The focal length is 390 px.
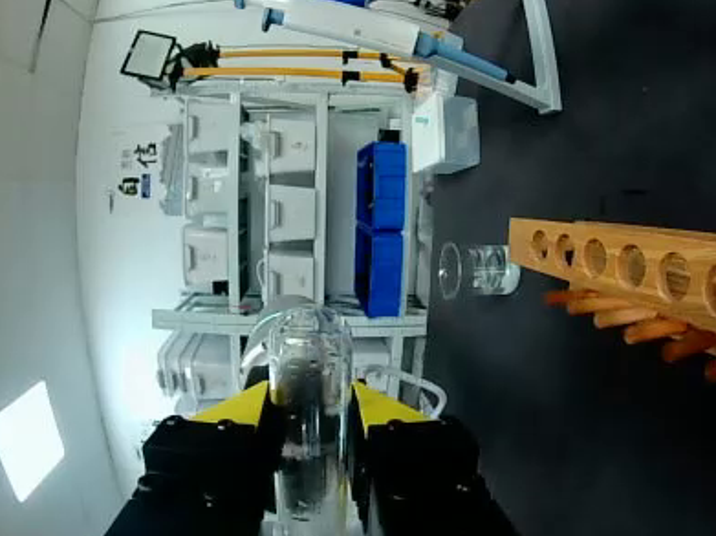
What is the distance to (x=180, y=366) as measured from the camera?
1868 mm

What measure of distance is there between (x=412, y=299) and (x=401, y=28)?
211.1 centimetres

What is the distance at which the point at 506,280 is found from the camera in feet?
1.388

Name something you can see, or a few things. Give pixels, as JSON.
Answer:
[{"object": "beaker", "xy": [480, 271]}]

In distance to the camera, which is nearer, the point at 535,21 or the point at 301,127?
the point at 535,21

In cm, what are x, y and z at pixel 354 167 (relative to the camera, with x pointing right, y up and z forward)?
(-1.7, 61.9, 232.6)

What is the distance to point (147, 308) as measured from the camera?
7.636ft

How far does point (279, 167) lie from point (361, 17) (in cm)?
153.6

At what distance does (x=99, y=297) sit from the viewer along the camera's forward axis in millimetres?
2276

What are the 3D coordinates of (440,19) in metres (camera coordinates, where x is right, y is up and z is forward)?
(0.612, 1.676, 2.202)

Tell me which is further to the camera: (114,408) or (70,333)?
(114,408)

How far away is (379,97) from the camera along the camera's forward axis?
6.525 feet

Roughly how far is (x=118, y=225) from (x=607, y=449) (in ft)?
8.868

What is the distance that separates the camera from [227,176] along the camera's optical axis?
1.749 m

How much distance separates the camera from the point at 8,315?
1.473 meters

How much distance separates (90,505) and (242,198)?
271.2 centimetres

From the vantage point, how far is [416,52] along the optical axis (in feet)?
0.843

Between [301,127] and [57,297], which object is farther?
[57,297]
